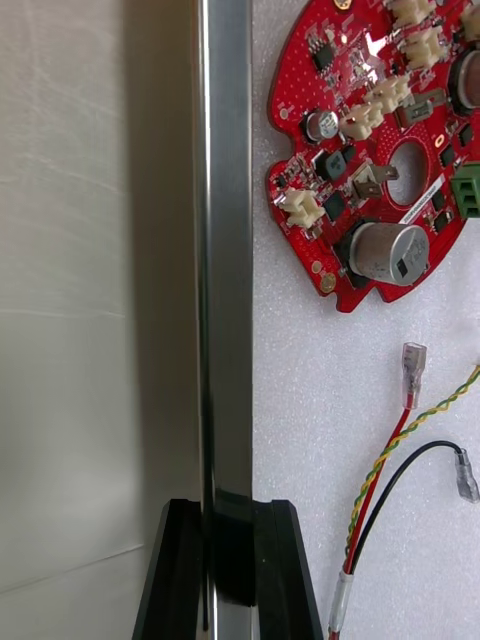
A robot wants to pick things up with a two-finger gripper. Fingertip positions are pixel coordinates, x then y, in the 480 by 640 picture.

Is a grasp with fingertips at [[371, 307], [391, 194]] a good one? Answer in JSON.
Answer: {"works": true}

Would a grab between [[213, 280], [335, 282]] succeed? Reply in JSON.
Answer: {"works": false, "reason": "misses"}

